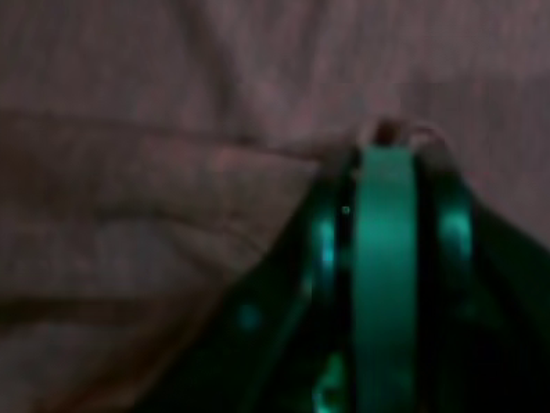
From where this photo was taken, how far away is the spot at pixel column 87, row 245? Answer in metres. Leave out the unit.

0.170

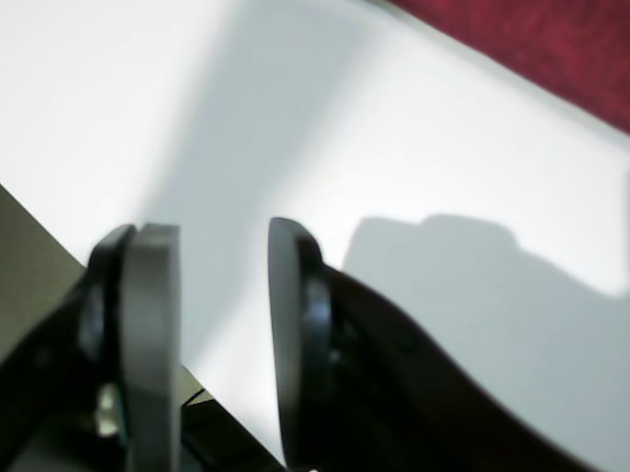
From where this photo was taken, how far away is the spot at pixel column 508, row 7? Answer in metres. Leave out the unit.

0.185

